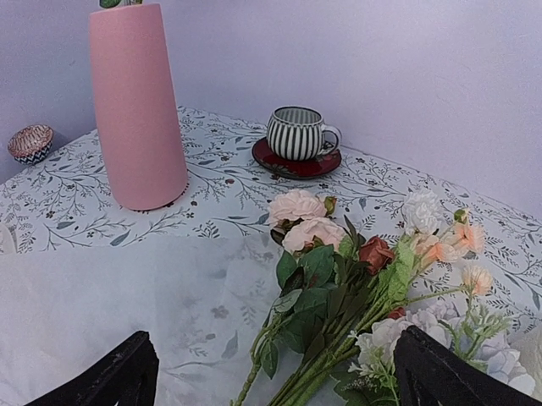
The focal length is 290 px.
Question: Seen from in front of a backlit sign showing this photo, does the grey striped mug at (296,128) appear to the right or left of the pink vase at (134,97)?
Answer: right

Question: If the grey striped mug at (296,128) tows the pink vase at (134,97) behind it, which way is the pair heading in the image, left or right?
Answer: right

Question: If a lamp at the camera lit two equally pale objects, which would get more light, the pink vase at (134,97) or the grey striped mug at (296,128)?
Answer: the pink vase

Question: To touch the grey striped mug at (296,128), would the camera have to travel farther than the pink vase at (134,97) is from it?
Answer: yes

